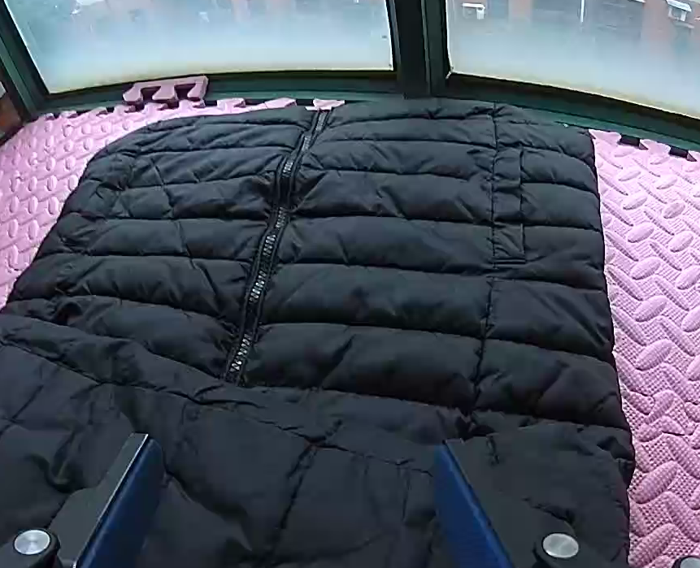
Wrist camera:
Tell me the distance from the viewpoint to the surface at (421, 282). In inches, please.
Looks like 9.4 inches.
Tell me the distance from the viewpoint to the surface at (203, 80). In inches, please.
Looks like 18.1 inches.
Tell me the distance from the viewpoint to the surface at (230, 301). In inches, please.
Looks like 9.8 inches.
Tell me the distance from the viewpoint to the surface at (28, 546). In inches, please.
Looks like 2.4 inches.
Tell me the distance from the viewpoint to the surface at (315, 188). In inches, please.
Looks like 11.5 inches.
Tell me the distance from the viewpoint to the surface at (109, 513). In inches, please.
Looks like 3.0 inches.
